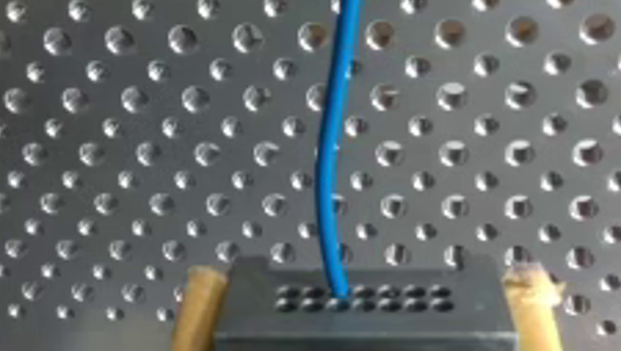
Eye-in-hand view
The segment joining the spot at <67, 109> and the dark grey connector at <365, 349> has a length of 189 millimetres.
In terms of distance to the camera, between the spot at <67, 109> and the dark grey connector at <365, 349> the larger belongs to the spot at <67, 109>.
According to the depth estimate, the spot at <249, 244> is 291 millimetres from the camera.
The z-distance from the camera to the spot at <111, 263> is 306 millimetres.
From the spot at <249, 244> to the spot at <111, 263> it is 54 millimetres.
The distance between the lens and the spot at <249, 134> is 266 millimetres.
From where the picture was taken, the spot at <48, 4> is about 254 millimetres away.
